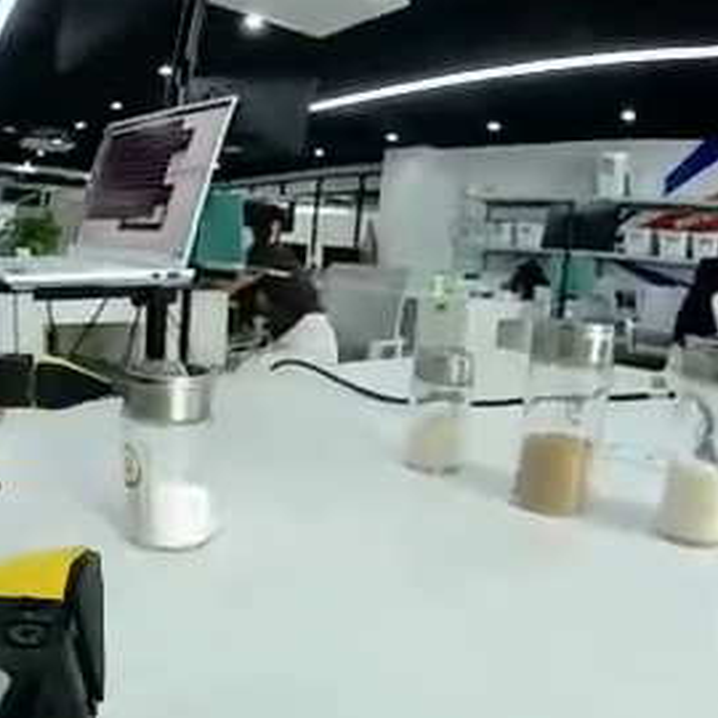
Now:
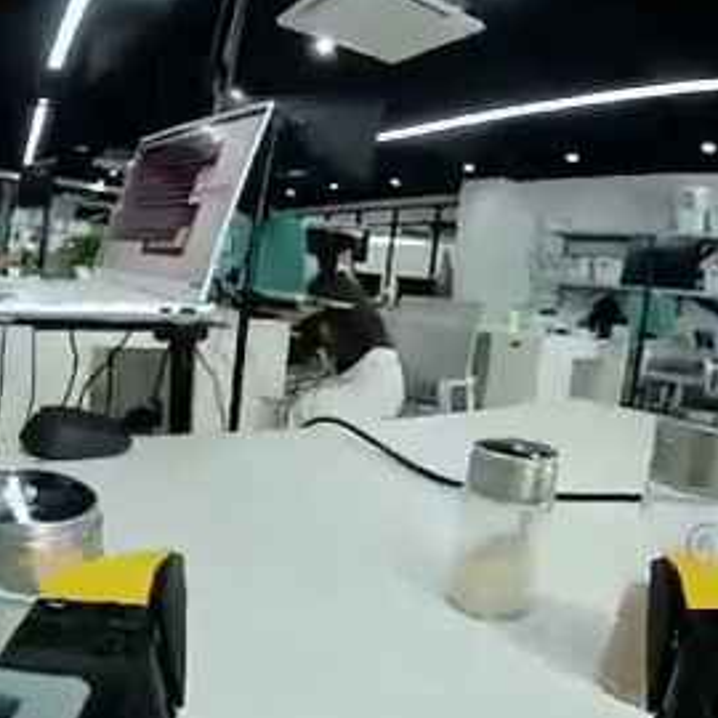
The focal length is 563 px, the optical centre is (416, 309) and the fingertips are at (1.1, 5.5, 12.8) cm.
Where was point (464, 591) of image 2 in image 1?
[419, 457]
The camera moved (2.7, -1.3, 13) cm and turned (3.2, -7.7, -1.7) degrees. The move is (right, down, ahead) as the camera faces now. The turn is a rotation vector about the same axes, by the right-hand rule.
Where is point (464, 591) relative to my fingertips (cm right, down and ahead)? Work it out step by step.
In image 1: (419, 457)
Lens distortion: too large to triangulate
Depth by eye ≈ 25.7 cm
Right of the camera ≈ 2.4 cm
Down from the camera ≈ 14.2 cm
From the fingertips = (right, down, depth) − fingertips = (2.4, 14.2, 25.7) − (1.1, 5.5, 12.8) = (1.3, 8.7, 12.9) cm
Would closing now pinch that exact spot? no
